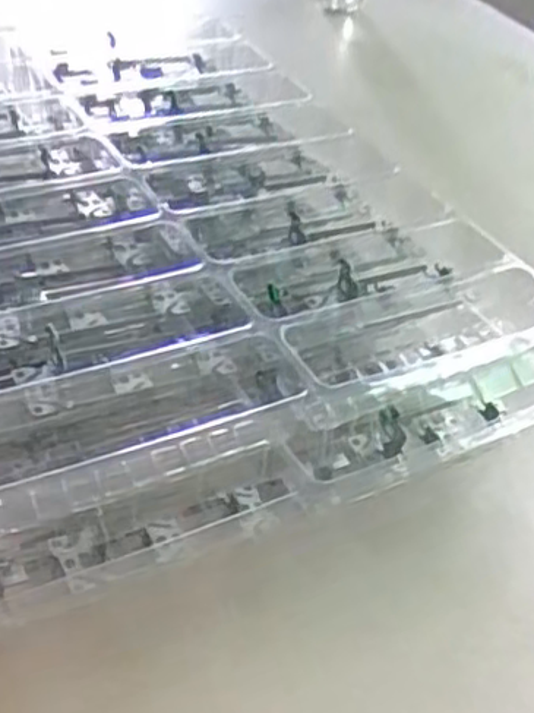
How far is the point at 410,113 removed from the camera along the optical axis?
38.06 inches

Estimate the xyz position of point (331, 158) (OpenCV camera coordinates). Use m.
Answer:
(0.043, -0.131, 0.594)

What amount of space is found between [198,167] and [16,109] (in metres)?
0.14

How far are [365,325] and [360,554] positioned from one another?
123mm

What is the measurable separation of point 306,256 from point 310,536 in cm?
16.5

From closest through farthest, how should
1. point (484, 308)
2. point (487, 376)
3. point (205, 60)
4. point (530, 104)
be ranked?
point (487, 376) < point (484, 308) < point (205, 60) < point (530, 104)

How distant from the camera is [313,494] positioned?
0.41 meters

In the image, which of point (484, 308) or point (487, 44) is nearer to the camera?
point (484, 308)

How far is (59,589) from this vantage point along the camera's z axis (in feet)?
1.19

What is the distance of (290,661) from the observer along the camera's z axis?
37.2 centimetres

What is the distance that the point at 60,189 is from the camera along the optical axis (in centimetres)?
51.2

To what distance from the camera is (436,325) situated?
1.558 feet

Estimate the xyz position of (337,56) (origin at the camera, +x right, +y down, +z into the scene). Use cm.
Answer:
(7.8, -32.9, 99.7)

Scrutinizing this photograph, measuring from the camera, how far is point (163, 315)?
460mm

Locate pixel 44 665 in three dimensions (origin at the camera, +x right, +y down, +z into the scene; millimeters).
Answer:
(-99, 136, 352)

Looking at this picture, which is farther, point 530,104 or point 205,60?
point 530,104

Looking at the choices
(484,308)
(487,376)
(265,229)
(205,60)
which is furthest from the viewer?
(205,60)

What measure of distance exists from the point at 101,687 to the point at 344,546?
0.14 meters

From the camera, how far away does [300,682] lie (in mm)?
367

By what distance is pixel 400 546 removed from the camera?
1.401 ft

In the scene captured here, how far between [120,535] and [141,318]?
5.24 inches

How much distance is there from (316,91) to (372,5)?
0.12 metres

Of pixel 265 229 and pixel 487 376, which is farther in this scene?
pixel 265 229
